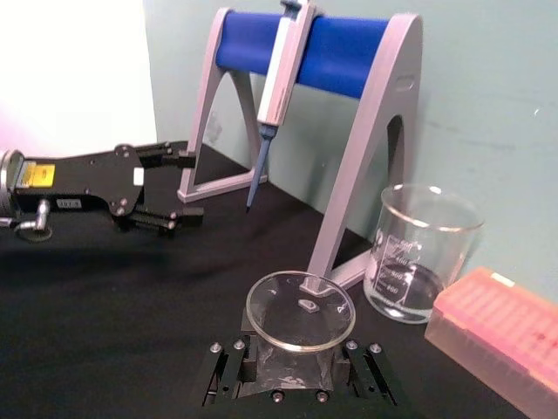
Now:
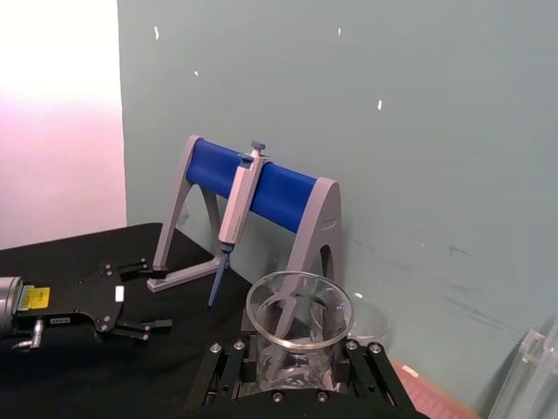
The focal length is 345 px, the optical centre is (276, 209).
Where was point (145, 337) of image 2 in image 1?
[170, 225]
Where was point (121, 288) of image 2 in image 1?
[140, 170]
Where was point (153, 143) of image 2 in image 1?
[178, 49]
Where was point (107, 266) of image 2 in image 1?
[124, 148]
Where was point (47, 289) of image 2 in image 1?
[51, 167]
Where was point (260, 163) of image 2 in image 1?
[309, 14]
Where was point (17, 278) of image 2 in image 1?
[12, 151]
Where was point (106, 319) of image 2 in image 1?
[123, 202]
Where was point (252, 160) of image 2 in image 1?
[299, 7]
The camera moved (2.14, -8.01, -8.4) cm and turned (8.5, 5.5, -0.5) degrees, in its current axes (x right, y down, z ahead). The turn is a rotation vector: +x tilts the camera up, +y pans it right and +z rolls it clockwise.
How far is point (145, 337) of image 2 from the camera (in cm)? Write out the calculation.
In image 1: (170, 225)
Lens distortion: small
Without the rotation = (170, 225) rotated by (-8.5, -5.5, 0.5) degrees = (130, 277)
Shift in y = 277 - 337 = -60 px
Pixels from centre = 277 - 209 = 68 px
Depth = (focal length * move down - pixels from centre * move ahead) / shift = (345 * (-8.01) - 68 * (-8.4)) / (-60) = (-2763.45 - (-571.2)) / (-60) = -2192.25 / (-60) = 36.5 cm
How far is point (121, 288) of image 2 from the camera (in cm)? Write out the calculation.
In image 1: (140, 170)
Lens distortion: small
Without the rotation = (140, 170) rotated by (-8.5, -5.5, 0.5) degrees = (101, 219)
Shift in y = 219 - 288 = -69 px
Pixels from centre = 219 - 209 = 10 px
Depth = (focal length * move down - pixels from centre * move ahead) / shift = (345 * (-8.01) - 10 * (-8.4)) / (-69) = (-2763.45 - (-84)) / (-69) = -2679.45 / (-69) = 38.8 cm
